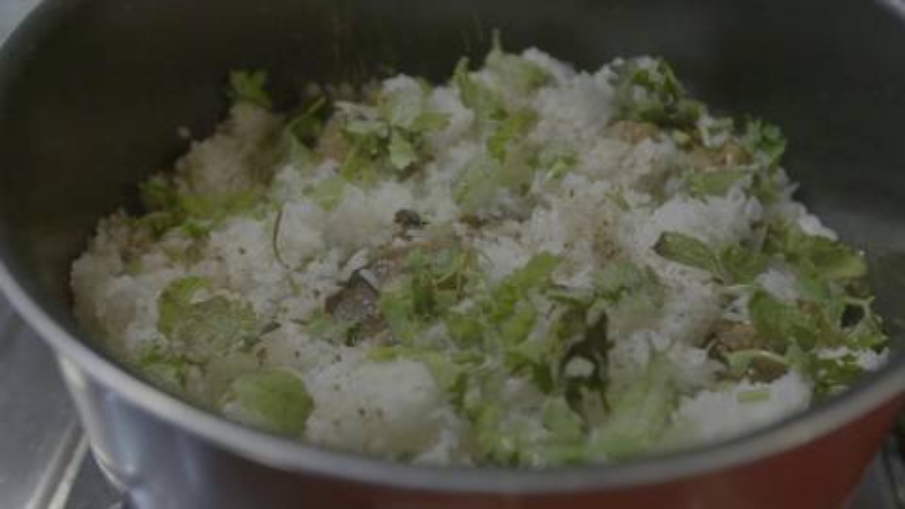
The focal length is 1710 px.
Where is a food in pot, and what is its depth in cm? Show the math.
Pixel: (485, 272)
Edge pixels: (78, 261), (864, 272)
Apparent size = √((864 − 78)² + (272 − 261)²) = 786 px
Actual size ≈ 22.7 cm
Depth = focal length × actual size / apparent size = 1710 × 22.7 / 786 = 49.4 cm
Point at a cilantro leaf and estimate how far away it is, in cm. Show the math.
Pixel: (711, 259)
Edge pixels: (657, 244), (762, 270)
Apparent size = √((762 − 657)² + (270 − 244)²) = 108 px
Actual size ≈ 3.1 cm
Depth = focal length × actual size / apparent size = 1710 × 3.1 / 108 = 49.1 cm
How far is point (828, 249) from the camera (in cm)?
50.6
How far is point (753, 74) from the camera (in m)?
0.543
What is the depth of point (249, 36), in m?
0.552
